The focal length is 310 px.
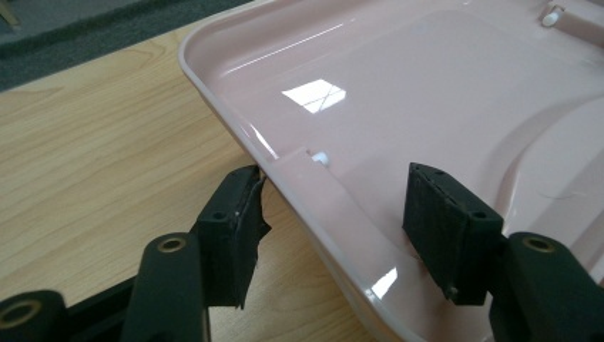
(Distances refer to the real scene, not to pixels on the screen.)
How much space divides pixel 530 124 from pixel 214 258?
0.16 meters

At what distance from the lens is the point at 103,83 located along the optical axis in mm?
235

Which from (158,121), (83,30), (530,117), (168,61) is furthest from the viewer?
(83,30)

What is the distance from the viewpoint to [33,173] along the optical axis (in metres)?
0.20

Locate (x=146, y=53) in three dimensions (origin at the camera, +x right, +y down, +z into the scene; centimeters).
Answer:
(-12.8, -9.7, 25.2)

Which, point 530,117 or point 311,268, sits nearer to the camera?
point 530,117

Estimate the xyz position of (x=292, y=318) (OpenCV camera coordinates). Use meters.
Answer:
(-0.005, 0.083, 0.174)

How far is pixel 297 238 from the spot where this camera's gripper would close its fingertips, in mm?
89

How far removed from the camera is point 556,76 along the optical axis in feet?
0.54

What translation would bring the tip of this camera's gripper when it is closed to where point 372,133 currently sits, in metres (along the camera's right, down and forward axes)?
(0.023, -0.025, 0.031)

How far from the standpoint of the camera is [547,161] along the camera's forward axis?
127 mm

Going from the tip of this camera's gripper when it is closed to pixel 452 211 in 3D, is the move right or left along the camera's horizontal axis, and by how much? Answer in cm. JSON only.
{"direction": "right", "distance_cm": 2.6}

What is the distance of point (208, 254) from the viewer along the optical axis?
0.228 feet

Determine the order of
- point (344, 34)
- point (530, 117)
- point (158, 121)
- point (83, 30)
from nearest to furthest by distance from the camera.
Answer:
point (530, 117)
point (344, 34)
point (158, 121)
point (83, 30)

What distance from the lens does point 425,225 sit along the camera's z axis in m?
0.09

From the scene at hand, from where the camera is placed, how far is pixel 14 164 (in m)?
0.20

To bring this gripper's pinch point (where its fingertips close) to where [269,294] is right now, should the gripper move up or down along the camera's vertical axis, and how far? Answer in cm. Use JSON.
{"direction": "down", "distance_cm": 6.4}

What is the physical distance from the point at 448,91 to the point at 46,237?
244 mm

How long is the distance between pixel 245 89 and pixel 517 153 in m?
0.13

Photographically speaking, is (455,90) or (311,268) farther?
(311,268)

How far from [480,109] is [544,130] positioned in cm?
2.9

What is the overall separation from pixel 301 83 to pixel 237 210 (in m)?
0.11

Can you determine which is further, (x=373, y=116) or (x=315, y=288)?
(x=315, y=288)

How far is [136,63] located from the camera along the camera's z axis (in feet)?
0.81

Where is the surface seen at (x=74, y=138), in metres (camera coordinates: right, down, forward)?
(-0.157, -0.022, 0.212)

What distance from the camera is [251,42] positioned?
159 mm
